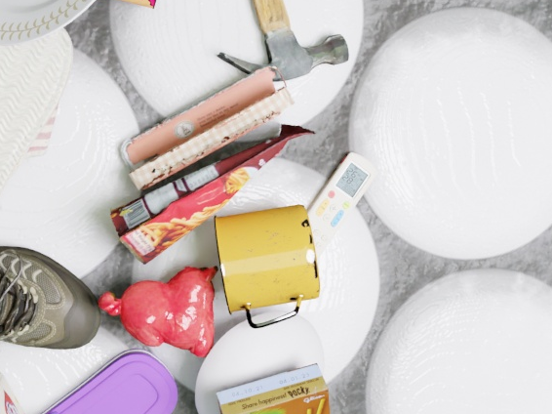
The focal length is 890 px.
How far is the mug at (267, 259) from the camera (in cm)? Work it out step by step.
Edge pixels: (260, 210), (274, 306)
Physical span ~ 9.6 cm
Apparent span = sqrt((274 - 260)**2 + (306 - 210)**2) = 97 px
Distance from the camera = focal length * physical span / apparent span = 890 * 9.6 / 97 = 88.1 cm
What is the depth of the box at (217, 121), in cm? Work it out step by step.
Edge pixels: (129, 174), (286, 88)
Physical span ~ 18.2 cm
Apparent span = sqrt((286 - 129)**2 + (174 - 88)**2) = 179 px
Distance from the camera = focal length * physical span / apparent span = 890 * 18.2 / 179 = 90.5 cm
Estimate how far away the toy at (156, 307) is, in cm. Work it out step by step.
Edge pixels: (98, 306), (213, 307)
Physical span ~ 11.6 cm
Apparent span = sqrt((213 - 98)**2 + (307 - 306)**2) = 115 px
Distance from the camera = focal length * physical span / apparent span = 890 * 11.6 / 115 = 89.8 cm
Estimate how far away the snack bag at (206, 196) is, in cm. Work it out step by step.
Edge pixels: (123, 244), (300, 126)
Physical span ~ 21.0 cm
Apparent span = sqrt((300 - 123)**2 + (244 - 126)**2) = 213 px
Distance from the camera = focal length * physical span / apparent span = 890 * 21.0 / 213 = 87.7 cm
